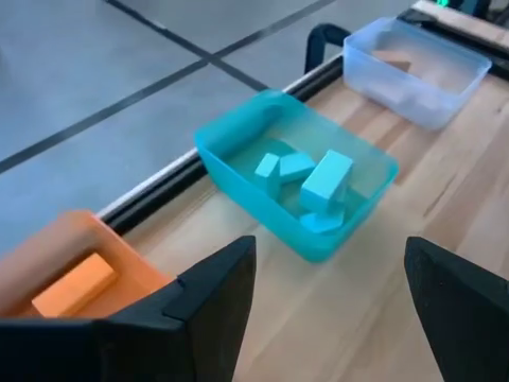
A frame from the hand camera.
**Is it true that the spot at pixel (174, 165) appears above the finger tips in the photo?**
yes

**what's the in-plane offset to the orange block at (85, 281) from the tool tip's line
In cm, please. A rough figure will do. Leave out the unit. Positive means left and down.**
(+20, +12)

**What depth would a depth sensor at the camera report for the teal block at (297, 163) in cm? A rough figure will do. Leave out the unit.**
40

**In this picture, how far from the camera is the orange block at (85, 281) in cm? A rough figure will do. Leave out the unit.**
30

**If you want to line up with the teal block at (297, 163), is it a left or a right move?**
left

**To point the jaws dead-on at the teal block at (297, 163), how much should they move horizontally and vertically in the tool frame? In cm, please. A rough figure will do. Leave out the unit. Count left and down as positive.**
(+2, +5)

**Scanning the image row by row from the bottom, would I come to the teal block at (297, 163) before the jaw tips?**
no

